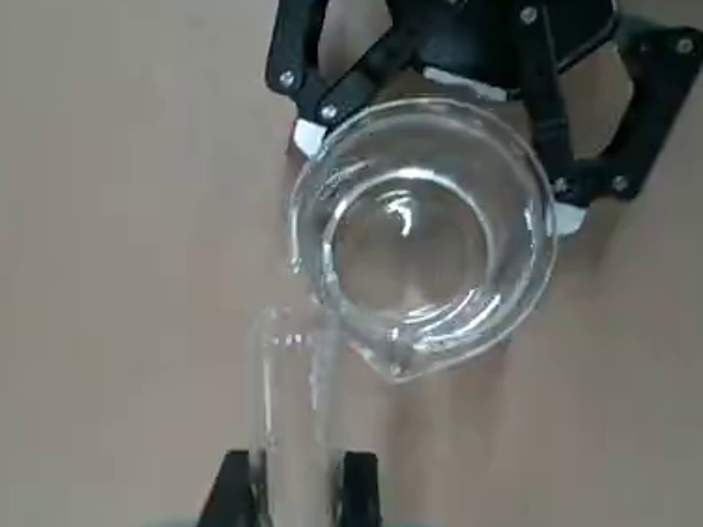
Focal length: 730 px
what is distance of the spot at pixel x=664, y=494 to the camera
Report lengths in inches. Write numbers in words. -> twelve inches
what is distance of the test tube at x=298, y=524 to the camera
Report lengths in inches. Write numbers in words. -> six inches
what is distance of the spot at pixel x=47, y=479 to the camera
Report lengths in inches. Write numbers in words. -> twelve inches
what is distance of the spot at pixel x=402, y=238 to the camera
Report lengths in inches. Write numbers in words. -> twelve inches
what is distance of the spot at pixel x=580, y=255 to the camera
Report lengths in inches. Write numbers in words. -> twelve inches
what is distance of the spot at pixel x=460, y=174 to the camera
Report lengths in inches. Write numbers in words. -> nine inches
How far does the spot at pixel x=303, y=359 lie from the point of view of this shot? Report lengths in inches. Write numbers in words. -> six inches
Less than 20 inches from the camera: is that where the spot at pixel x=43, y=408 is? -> yes
